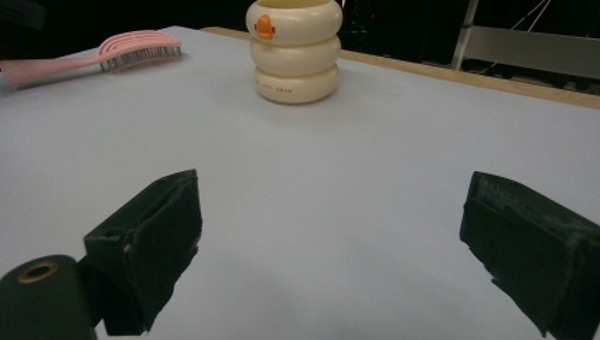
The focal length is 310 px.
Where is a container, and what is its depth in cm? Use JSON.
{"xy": [295, 54], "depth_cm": 30.8}
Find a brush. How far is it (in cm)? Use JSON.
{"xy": [135, 46], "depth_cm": 43.3}
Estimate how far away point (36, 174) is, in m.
0.26
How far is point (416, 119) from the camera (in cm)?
31.6
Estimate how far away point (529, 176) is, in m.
0.24
